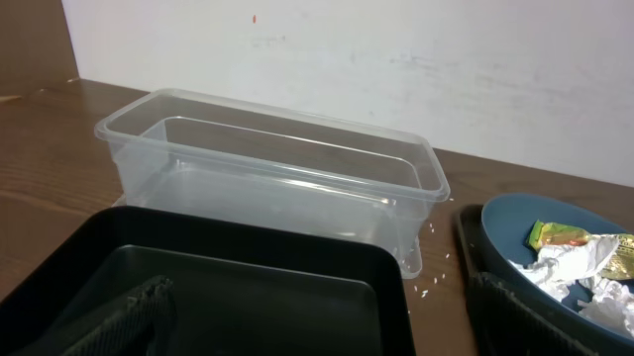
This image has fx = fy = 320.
Does the right side of the frame lie nearer to the dark-blue bowl-plate located at 513,211 than the left side does?
=> Yes.
For a grab at the centre of this view, which way should the robot correct to get the dark-blue bowl-plate located at 513,211, right or left?
=> Right.
